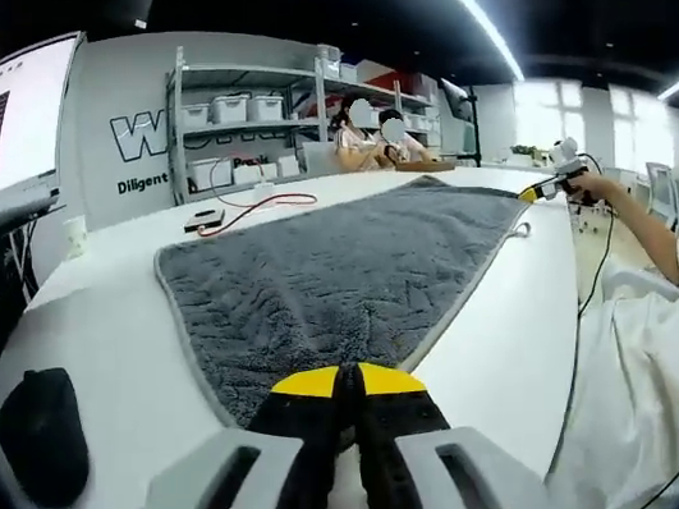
est. distance the spot at (452, 297) to the spot at (271, 298) (meters): 0.13
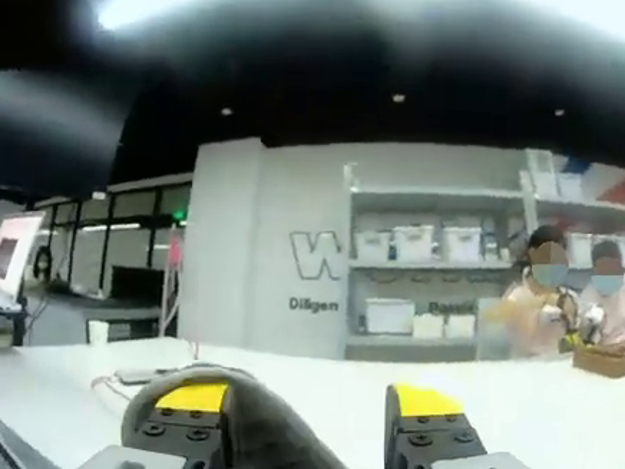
est. distance the spot at (281, 204) to the spot at (210, 227) (meters): 0.75
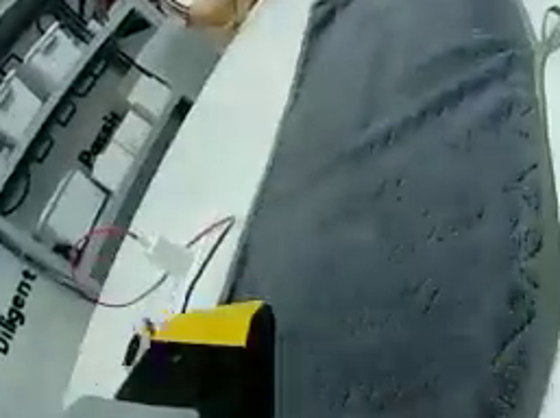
est. distance the spot at (83, 271) to the spot at (218, 362) (meters): 2.29
